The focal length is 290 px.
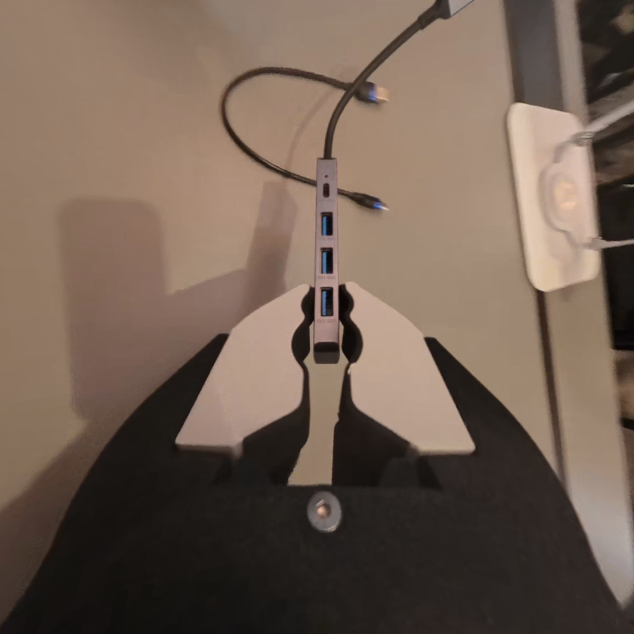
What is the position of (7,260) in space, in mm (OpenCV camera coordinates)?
(-158, -29, 155)

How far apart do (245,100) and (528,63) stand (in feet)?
1.241

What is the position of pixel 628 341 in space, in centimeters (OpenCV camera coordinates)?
(97.4, 7.6, 88.4)

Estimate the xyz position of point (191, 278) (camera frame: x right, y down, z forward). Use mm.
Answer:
(-80, -25, 190)

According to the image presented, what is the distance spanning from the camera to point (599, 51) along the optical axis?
172.6cm

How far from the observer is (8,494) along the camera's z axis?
0.155 meters

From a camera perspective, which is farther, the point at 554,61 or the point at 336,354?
the point at 554,61

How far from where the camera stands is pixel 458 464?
6.0cm

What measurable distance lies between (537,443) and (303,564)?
0.419 m

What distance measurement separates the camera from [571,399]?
1.244 ft

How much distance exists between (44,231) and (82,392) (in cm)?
8.9

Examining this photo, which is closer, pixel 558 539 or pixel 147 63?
pixel 558 539

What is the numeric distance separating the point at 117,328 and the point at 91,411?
0.155ft

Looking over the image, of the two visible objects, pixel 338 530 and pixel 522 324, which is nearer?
pixel 338 530

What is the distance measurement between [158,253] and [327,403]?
0.515 feet

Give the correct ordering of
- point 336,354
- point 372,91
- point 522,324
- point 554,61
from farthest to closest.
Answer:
point 554,61 → point 522,324 → point 372,91 → point 336,354

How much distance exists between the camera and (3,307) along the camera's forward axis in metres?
0.154

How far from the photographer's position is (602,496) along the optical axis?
0.411 meters

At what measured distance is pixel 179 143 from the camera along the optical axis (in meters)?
0.188

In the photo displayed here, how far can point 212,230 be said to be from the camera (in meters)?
0.196

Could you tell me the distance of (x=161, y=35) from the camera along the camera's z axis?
183 millimetres

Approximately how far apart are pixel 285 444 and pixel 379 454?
0.022m

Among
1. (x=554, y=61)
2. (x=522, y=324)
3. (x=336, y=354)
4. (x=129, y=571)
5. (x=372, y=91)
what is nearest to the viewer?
(x=129, y=571)
